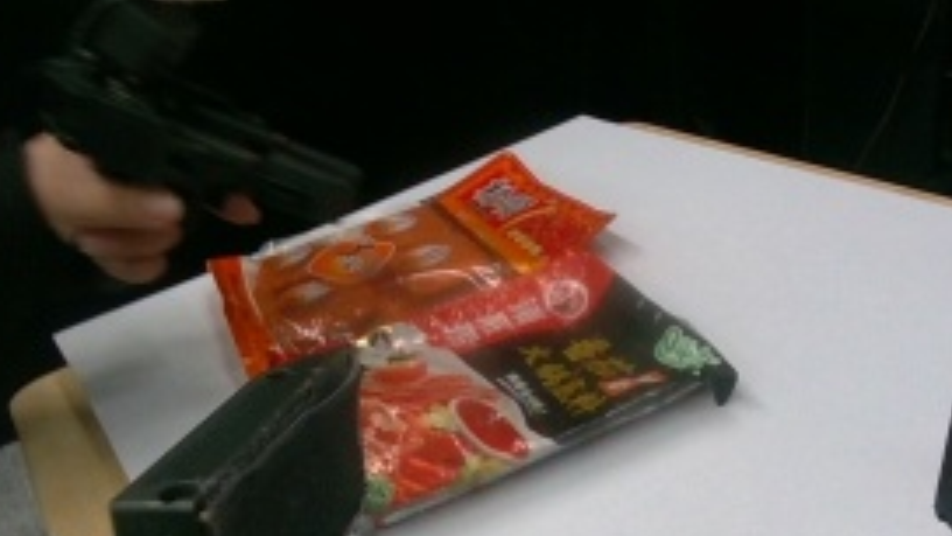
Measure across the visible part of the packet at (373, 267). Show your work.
Actual size ≈ 25.0 cm
Edges: (230, 321), (564, 196)
Apparent size = √((564 − 230)² + (321 − 196)²) = 357 px
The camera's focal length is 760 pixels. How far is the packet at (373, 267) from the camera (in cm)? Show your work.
Distance from the camera = focal length × actual size / apparent size = 760 × 25.0 / 357 = 53.2 cm
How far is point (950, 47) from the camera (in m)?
1.547
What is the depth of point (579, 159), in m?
0.669
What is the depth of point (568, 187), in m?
0.621
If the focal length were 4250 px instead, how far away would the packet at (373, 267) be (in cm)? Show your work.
Distance from the camera = focal length × actual size / apparent size = 4250 × 25.0 / 357 = 297.6 cm
